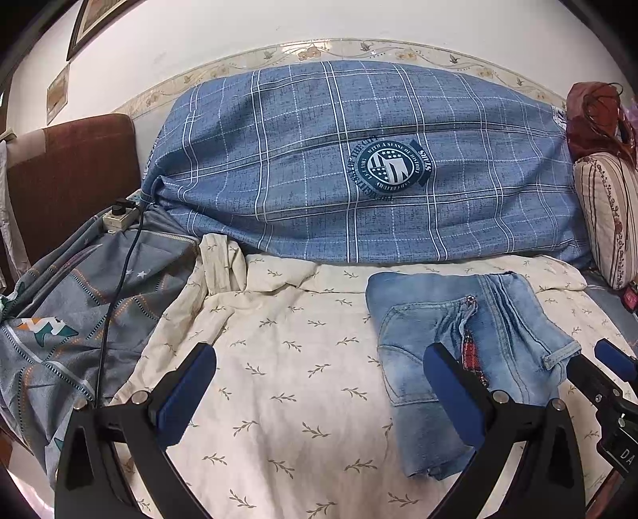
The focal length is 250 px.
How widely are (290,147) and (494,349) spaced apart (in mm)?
462

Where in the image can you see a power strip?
(118, 218)

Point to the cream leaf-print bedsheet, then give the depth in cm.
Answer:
(279, 359), 27.8 cm

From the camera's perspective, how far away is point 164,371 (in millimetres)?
252

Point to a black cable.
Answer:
(116, 296)

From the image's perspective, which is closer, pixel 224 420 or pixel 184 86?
pixel 224 420

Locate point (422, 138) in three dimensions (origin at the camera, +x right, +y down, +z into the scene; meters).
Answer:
(0.209, -0.273, 0.405)

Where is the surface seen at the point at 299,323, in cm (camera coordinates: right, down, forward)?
(-2.5, 6.8, 33.3)

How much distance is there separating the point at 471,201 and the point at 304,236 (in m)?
0.34

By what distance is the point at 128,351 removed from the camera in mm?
239

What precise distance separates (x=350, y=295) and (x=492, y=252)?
11.24 inches

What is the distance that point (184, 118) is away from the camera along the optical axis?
1.353ft

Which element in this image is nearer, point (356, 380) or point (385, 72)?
point (356, 380)

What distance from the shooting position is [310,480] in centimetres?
15.5

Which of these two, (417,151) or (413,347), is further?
(417,151)

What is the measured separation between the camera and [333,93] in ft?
1.30

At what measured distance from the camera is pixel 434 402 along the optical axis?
15.6 centimetres

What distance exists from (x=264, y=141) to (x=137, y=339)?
0.42 m

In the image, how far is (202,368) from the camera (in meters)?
0.09

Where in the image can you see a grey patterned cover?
(80, 319)

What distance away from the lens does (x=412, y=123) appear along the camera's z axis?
0.39 meters
